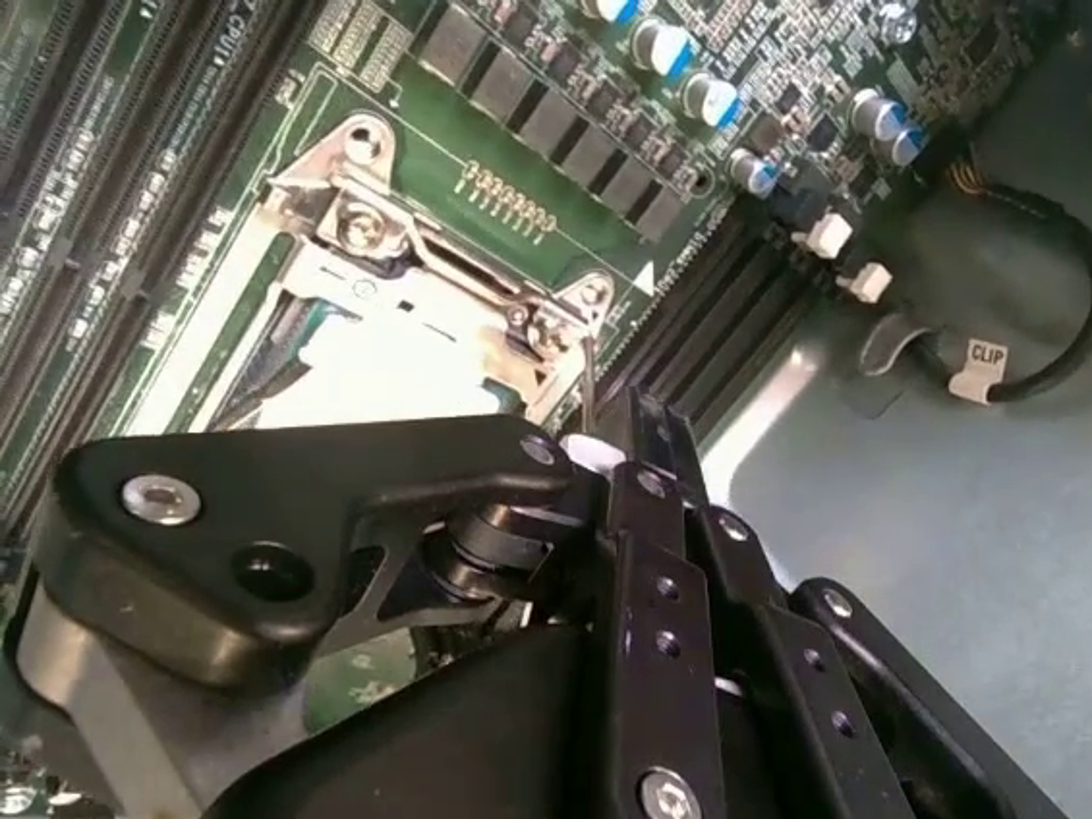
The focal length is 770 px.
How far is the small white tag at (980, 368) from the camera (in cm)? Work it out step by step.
Real size ≈ 1.3 cm
Edges: (967, 398), (992, 344)
Apparent size = √((992 − 967)² + (398 − 344)²) = 60 px
Depth = focal length × real size ÷ apparent size = 770 × 1.3 ÷ 60 = 16.7 cm
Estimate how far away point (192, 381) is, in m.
0.141
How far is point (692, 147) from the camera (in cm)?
15.7
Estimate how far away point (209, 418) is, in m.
0.145
